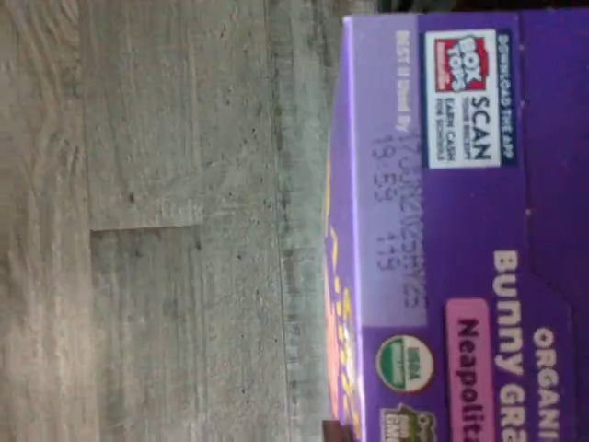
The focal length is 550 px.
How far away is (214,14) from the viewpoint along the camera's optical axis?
42.9 cm

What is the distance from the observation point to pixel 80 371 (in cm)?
41.9

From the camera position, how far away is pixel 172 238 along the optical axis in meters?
0.42

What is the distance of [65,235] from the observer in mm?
421

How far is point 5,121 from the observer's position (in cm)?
42.1

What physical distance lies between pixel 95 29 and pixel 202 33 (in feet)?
0.26

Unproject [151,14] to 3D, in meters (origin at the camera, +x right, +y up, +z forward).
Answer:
(-0.115, 0.165, 0.427)

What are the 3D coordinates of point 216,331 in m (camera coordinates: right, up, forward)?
(-0.065, -0.076, 0.423)

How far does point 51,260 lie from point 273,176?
7.05 inches

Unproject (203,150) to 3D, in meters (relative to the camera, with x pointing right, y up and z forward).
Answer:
(-0.076, 0.062, 0.426)

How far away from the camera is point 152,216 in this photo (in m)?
0.42

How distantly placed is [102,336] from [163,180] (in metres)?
0.13

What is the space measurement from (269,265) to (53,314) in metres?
0.17

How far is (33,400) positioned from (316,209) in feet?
0.84

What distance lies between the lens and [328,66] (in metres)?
0.43

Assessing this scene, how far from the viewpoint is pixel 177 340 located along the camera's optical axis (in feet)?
1.39

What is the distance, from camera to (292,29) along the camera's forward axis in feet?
1.42

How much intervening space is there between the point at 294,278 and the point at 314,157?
9.5 centimetres
